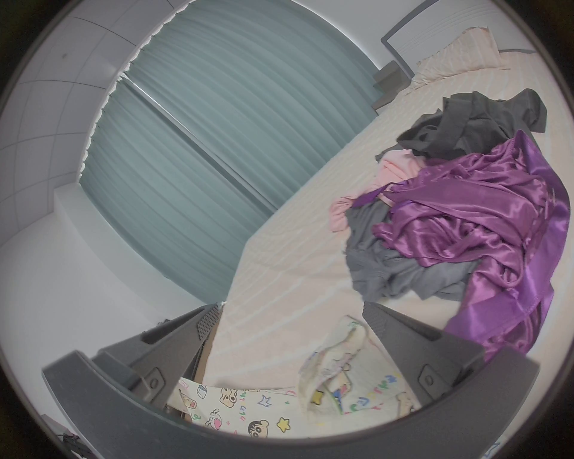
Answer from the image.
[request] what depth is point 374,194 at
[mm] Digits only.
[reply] 246
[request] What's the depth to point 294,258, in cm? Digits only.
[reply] 44.1
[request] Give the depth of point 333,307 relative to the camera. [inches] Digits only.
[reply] 9.0
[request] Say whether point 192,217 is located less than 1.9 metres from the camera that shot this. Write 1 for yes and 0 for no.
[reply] 1
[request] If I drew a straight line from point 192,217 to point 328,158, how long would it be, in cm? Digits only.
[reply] 142.3
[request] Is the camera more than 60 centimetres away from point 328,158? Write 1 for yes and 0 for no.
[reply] 1
